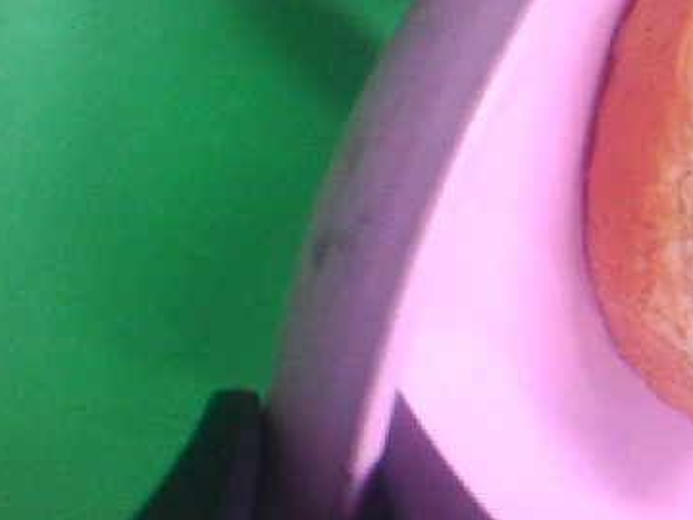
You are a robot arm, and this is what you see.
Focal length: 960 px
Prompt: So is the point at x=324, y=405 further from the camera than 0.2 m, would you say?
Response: nope

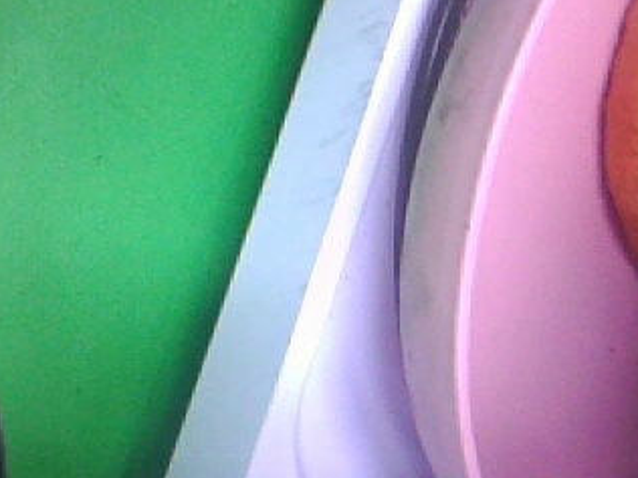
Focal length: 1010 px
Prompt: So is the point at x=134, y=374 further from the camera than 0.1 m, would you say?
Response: yep

